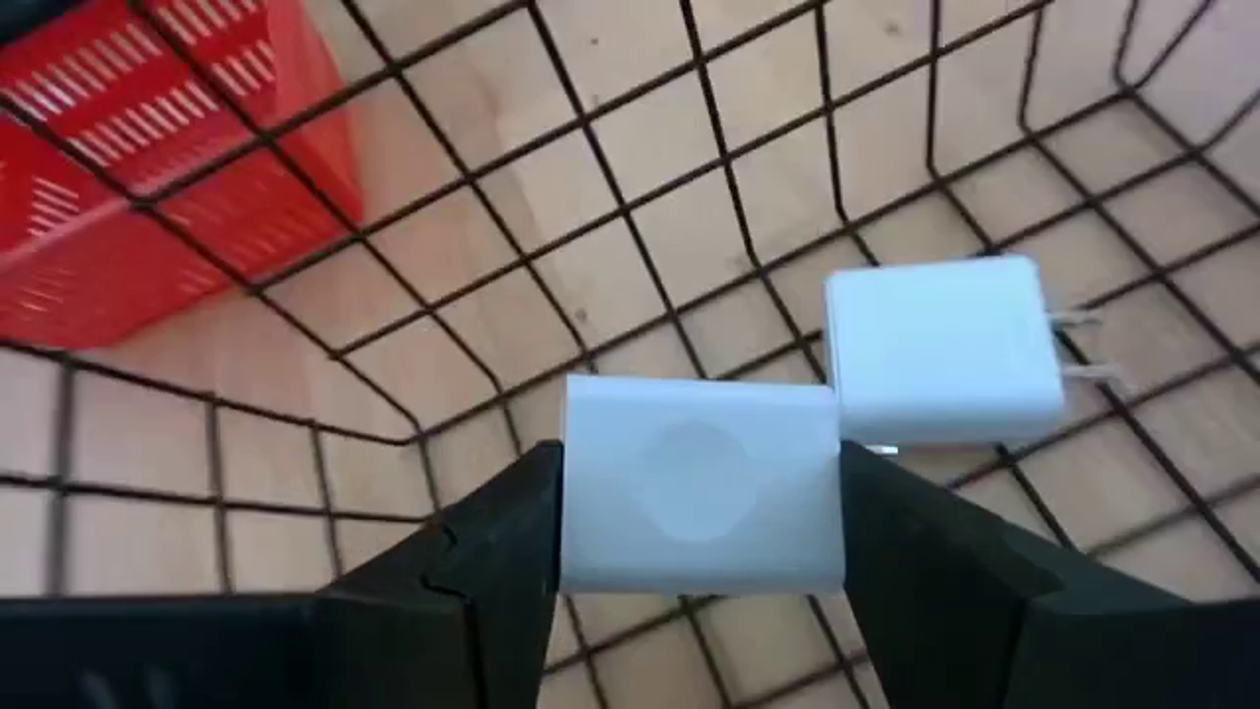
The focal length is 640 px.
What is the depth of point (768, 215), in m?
0.19
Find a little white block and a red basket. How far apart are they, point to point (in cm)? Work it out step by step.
Little white block: pixel (701, 459), depth ≈ 9.5 cm
Red basket: pixel (99, 274), depth ≈ 20.6 cm
Difference across the image ≈ 18.9 cm
Depth difference = 20.6 - 9.5 = 11.1 cm
Straight-line distance = √(difference across the image² + depth difference²) = √(18.9² + 11.1²) = 21.9 cm
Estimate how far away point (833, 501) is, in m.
0.10
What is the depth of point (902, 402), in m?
0.14
